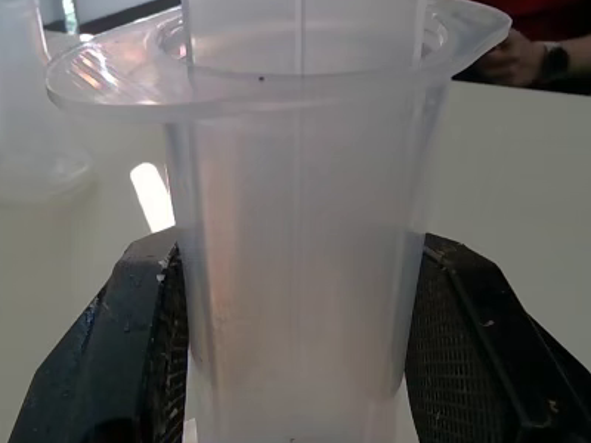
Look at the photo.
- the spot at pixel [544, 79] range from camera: 93.4cm.
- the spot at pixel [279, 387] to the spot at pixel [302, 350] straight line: 0.8cm.
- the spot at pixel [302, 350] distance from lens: 8.4cm.
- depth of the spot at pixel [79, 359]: 6.4cm.
